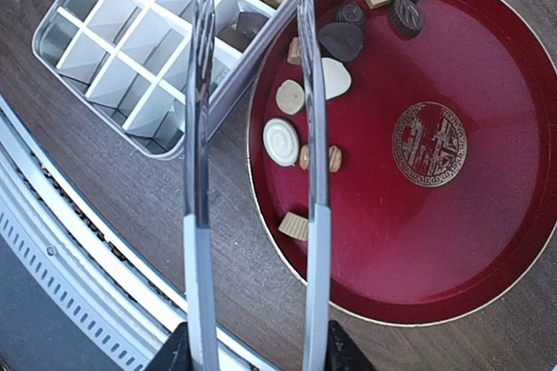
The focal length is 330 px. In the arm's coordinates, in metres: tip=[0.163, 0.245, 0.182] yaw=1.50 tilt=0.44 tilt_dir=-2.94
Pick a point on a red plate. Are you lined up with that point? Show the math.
Red plate: pixel (423, 255)
Going straight down, the gripper lands at: (283, 235)
Error right in the picture ≈ 0.120 m
Error up in the picture ≈ -0.027 m
Picture right, in the arm's axes = (cos(yaw), sin(yaw)) = (cos(1.50), sin(1.50)) = (0.071, 0.997)
Picture up, in the arm's axes = (-sin(yaw), cos(yaw)) = (-0.997, 0.071)
Move = error right · picture right + error up · picture up = 0.120 · (0.071, 0.997) + (-0.027) · (-0.997, 0.071) = (0.035, 0.118) m
Goal = tip + move = (0.163, 0.245) + (0.035, 0.118) = (0.198, 0.363) m
Distance to move = √(0.035² + 0.118²) = 0.123 m
Lined up (within 0.02 m)? 0.123 ≥ 0.02, so no
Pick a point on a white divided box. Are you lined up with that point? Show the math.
White divided box: pixel (112, 48)
Going straight down, the gripper lands at: (283, 235)
Error right in the picture ≈ -0.126 m
Error up in the picture ≈ 0.145 m
Picture right, in the arm's axes = (cos(yaw), sin(yaw)) = (cos(1.50), sin(1.50)) = (0.071, 0.997)
Picture up, in the arm's axes = (-sin(yaw), cos(yaw)) = (-0.997, 0.071)
Move = error right · picture right + error up · picture up = -0.126 · (0.071, 0.997) + 0.145 · (-0.997, 0.071) = (-0.154, -0.115) m
Goal = tip + move = (0.163, 0.245) + (-0.154, -0.115) = (0.009, 0.130) m
Distance to move = √((-0.154)² + (-0.115)²) = 0.192 m
Lined up (within 0.02 m)? 0.192 ≥ 0.02, so no
